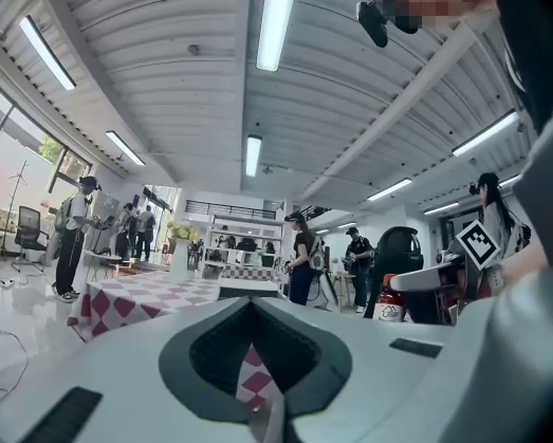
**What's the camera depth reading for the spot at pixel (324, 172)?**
~356 cm.

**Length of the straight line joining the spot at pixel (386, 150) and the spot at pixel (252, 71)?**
~264 cm.

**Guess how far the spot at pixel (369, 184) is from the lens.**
~387 cm.

